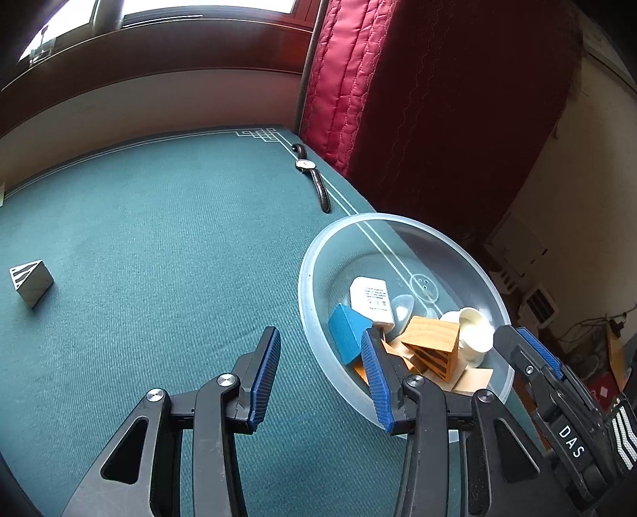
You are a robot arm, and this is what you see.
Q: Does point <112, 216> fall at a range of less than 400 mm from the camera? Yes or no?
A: yes
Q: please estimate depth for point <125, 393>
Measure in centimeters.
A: 11.0 cm
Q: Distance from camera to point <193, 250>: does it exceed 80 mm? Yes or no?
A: yes
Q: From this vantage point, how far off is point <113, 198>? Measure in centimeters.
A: 21.2 cm
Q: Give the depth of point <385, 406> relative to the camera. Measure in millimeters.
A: 71 mm
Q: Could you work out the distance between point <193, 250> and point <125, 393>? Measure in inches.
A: 5.4 in
